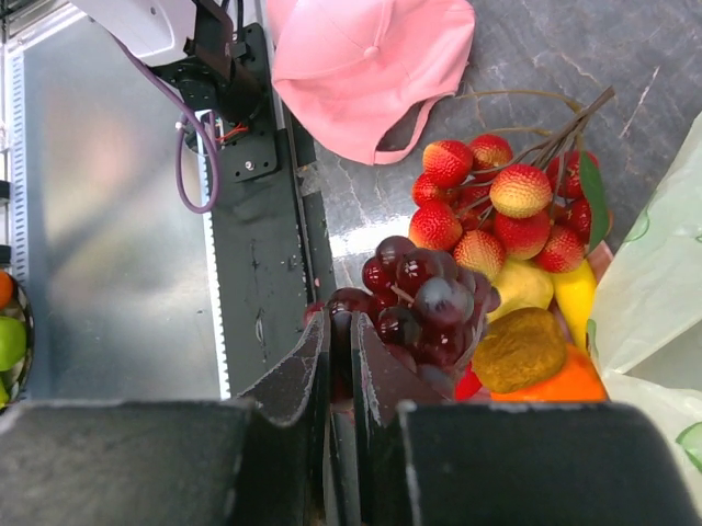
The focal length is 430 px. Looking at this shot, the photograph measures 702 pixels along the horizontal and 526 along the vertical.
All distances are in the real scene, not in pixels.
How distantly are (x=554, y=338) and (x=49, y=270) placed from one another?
68.2 cm

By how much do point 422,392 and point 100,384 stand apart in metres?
0.61

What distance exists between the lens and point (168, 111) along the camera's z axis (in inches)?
22.92

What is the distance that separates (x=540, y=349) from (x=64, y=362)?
623 mm

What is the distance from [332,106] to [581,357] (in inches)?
13.02

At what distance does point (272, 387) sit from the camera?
0.277 ft

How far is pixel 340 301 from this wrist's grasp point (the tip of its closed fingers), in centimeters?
2.2

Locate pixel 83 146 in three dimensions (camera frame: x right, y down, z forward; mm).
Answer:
(-399, -177, 639)

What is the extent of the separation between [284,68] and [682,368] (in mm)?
418

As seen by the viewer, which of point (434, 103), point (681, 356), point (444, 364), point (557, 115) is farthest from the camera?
point (434, 103)

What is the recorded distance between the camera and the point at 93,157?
62.8cm

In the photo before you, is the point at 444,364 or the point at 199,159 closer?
the point at 444,364

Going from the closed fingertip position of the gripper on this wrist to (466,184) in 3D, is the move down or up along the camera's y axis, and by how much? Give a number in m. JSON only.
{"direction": "up", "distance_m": 0.084}

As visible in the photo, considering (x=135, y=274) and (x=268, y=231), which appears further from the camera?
(x=135, y=274)

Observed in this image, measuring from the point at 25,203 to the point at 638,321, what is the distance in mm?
819

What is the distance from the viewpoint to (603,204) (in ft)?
1.02

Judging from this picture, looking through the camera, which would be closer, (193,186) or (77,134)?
(193,186)

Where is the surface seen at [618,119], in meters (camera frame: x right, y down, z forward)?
(0.239, -0.128, 0.377)

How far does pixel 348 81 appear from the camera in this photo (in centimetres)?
44.2

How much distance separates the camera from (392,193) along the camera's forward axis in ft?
1.47

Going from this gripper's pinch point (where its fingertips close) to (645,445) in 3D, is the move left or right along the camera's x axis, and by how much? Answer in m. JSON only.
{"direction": "right", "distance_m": 0.024}

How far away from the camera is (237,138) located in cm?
51.8

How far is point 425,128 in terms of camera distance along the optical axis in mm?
443

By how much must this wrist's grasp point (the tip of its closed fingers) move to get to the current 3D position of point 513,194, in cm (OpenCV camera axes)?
(10.8, -6.6, 12.6)

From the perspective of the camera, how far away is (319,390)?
0.10 meters

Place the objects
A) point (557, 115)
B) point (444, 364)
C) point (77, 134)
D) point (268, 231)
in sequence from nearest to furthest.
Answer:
point (444, 364)
point (557, 115)
point (268, 231)
point (77, 134)

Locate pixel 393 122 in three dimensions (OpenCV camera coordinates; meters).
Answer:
(0.044, -0.141, 0.424)
